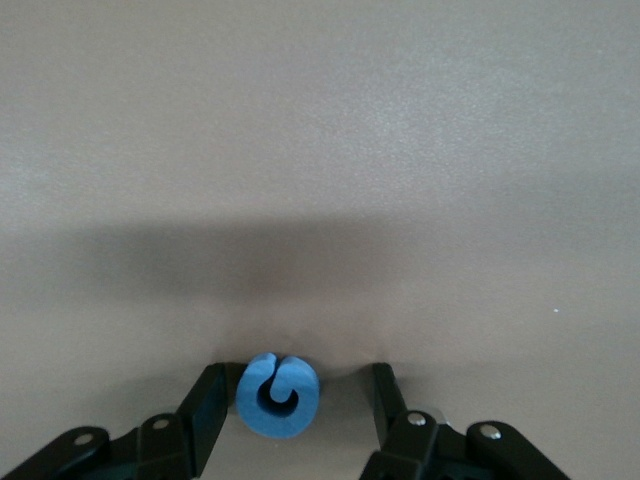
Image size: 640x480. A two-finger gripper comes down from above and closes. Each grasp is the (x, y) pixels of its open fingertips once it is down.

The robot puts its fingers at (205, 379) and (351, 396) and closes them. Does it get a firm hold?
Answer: Yes

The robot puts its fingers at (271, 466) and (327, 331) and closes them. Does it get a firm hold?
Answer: Yes

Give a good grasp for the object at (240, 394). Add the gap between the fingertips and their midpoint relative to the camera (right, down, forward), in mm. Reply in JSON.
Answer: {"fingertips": [[211, 376], [344, 409]], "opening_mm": 53, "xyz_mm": [-17, 58, 149]}

